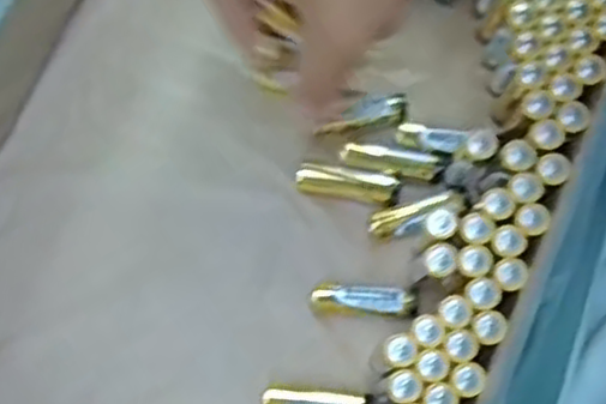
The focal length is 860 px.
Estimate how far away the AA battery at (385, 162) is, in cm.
40.0
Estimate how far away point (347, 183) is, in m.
0.393
